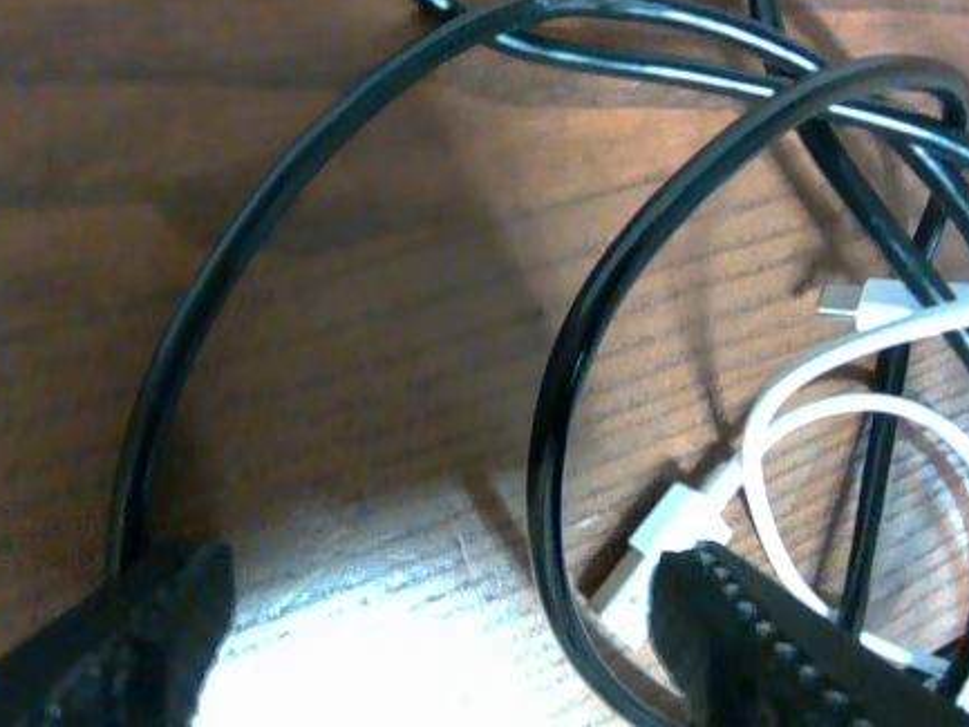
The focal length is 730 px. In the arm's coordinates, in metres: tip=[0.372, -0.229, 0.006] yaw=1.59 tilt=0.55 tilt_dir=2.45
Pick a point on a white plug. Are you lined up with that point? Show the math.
White plug: pixel (685, 517)
Going straight down, the gripper lands at: (401, 546)
Gap right in the picture ~ 0.046 m
Gap up in the picture ~ 0.001 m
Picture right, in the arm's axes = (cos(yaw), sin(yaw)) = (cos(1.59), sin(1.59)) = (-0.019, 1.000)
Picture up, in the arm's axes = (-sin(yaw), cos(yaw)) = (-1.000, -0.019)
Move = gap right * picture right + gap up * picture up = 0.046 * (-0.019, 1.000) + 0.001 * (-1.000, -0.019) = (-0.002, 0.046) m
New position = tip + move = (0.372, -0.229) + (-0.002, 0.046) = (0.370, -0.183) m
Distance to move = sqrt((-0.002)**2 + 0.046**2) = 0.046 m
Lined up (within 0.02 m)? 0.046 >= 0.02, so no
